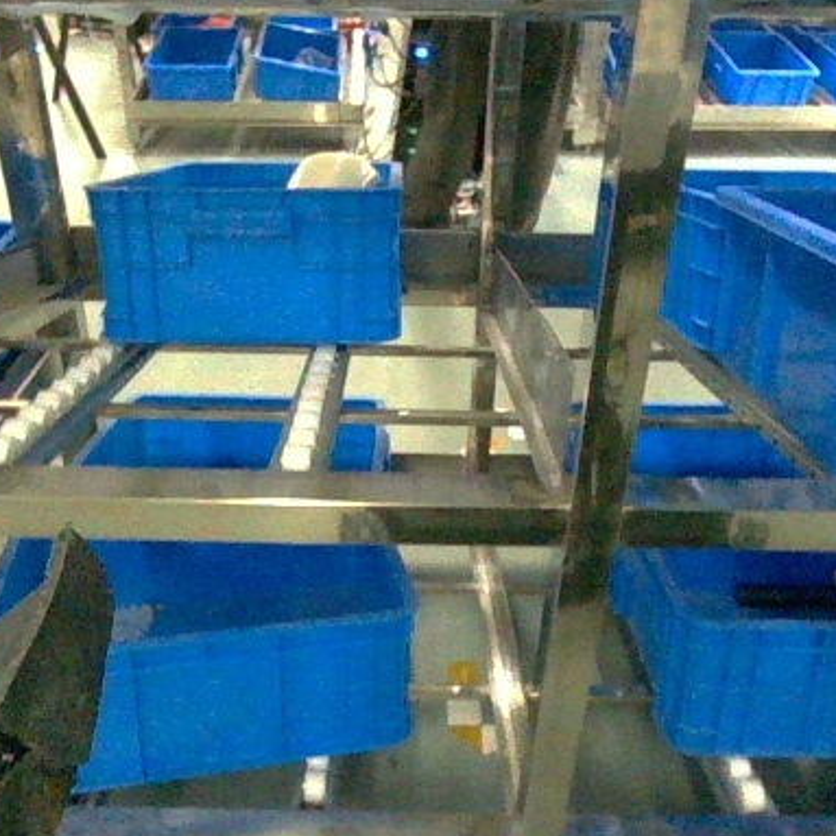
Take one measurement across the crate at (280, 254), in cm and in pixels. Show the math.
Physical size ≈ 29.4 cm
Edges: (101, 254), (398, 254)
Apparent size = 398 − 101 = 297 px
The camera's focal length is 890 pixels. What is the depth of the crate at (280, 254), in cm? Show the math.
Depth = focal length × physical size ÷ apparent size = 890 × 29.4 ÷ 297 = 88.1 cm
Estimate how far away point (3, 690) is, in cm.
7.5
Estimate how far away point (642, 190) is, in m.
0.490
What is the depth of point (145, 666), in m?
0.808
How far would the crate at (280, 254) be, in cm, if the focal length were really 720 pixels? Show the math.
Depth = focal length × physical size ÷ apparent size = 720 × 29.4 ÷ 297 = 71.3 cm
